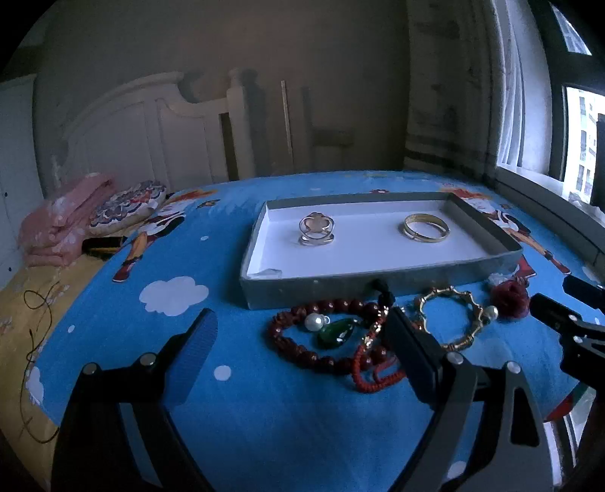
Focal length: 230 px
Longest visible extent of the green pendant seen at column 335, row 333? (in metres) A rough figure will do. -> 0.03 metres
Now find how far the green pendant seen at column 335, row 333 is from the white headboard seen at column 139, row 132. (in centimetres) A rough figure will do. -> 123 centimetres
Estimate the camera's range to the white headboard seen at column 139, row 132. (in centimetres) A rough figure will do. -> 83 centimetres
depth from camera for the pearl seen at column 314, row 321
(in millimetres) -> 163 millimetres
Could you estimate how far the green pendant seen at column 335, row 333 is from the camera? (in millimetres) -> 156 millimetres
